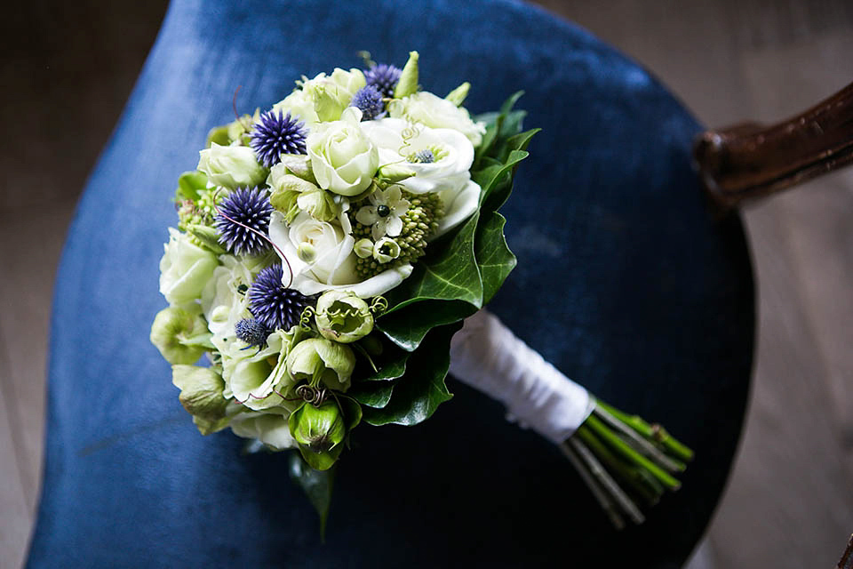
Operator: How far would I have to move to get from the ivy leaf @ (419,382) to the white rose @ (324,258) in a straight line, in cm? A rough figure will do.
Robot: The 3D distance between the ivy leaf @ (419,382) and the white rose @ (324,258) comes to 9 cm.
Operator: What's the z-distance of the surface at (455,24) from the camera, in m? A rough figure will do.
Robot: The distance from the camera to the surface at (455,24) is 0.73 m.
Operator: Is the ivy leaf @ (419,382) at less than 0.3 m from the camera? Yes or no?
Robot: no
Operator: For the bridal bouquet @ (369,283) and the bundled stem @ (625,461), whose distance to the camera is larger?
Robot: Of the two, the bridal bouquet @ (369,283) and the bundled stem @ (625,461), the farther is the bundled stem.
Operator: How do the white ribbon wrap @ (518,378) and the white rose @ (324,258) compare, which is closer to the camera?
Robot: Comparing the white ribbon wrap @ (518,378) with the white rose @ (324,258), the nearer to the camera is the white rose.
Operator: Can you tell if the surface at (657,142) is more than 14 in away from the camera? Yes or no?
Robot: yes
